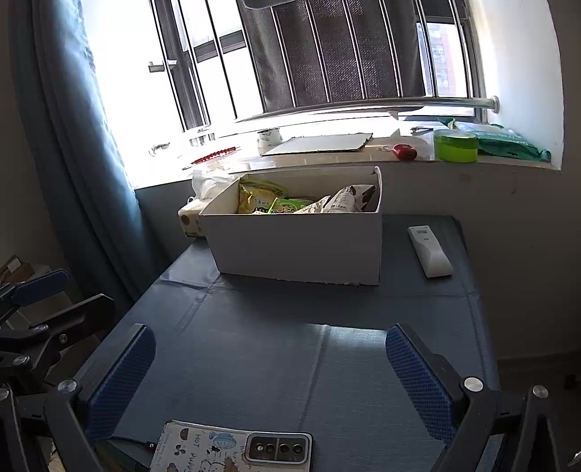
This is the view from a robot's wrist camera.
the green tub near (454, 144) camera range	0.449 meters
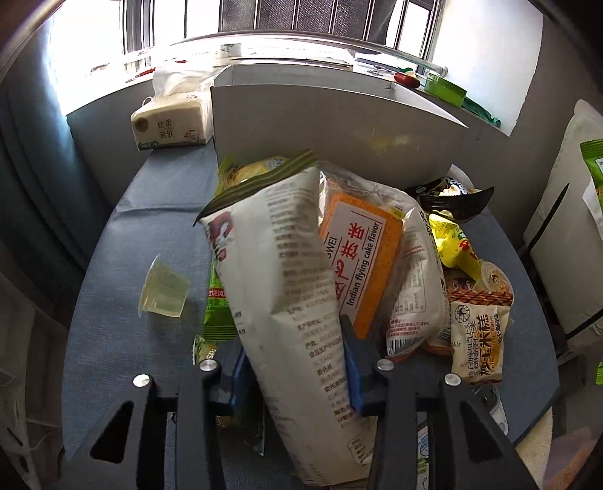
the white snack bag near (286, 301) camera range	0.085 meters
